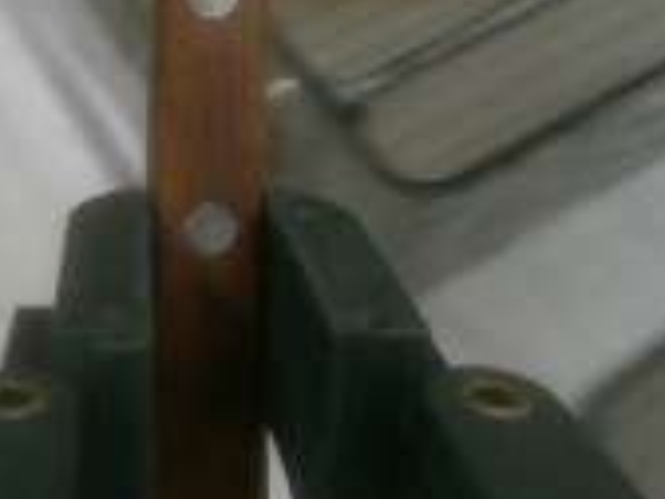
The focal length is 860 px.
When you look at this photo, can you tell me which of the two, the spot at (465, 100) or the spot at (433, 465), is positioned farther away from the camera that took it? Tell me briefly.
=> The spot at (465, 100), it's more distant.
Report the depth difference of the spot at (461, 37) with respect to the spot at (89, 497). (Unit: m) Tell me briefly.
=> Depth difference is 0.209 m.
Do you think the spot at (469, 49) or the spot at (239, 477) is closer to the camera? Tell me briefly.
=> Closer: the spot at (239, 477)
Please tell me the depth of the spot at (298, 417) as seen from the camera. (Unit: m) Tell me briefly.
=> It's about 0.079 m away.
If you stretched a string from the spot at (298, 417) straight to the spot at (433, 465), how long would it be in m? Tell me briefly.
=> Close to 0.015 m.
Estimate the true distance between the spot at (239, 477) and the spot at (461, 37). (Unit: m) Tell me briefly.
=> Just about 0.215 m.
Calculate the distance from the spot at (89, 497) to the spot at (469, 49). (Unit: m) Tell me briefly.
=> Looks like 0.231 m.
